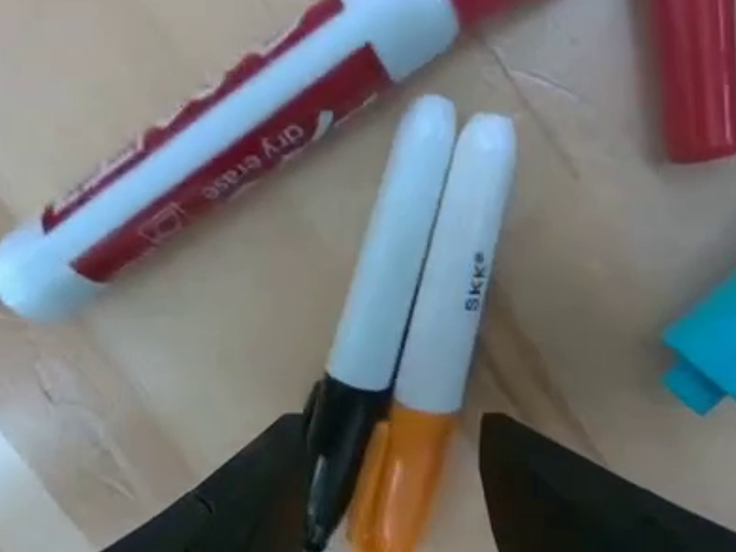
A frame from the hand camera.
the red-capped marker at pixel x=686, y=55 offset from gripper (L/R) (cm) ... right 4.1
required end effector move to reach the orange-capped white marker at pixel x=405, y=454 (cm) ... right 0.2, then down 0.3, then back 0.2
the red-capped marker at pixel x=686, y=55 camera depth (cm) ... 8.9
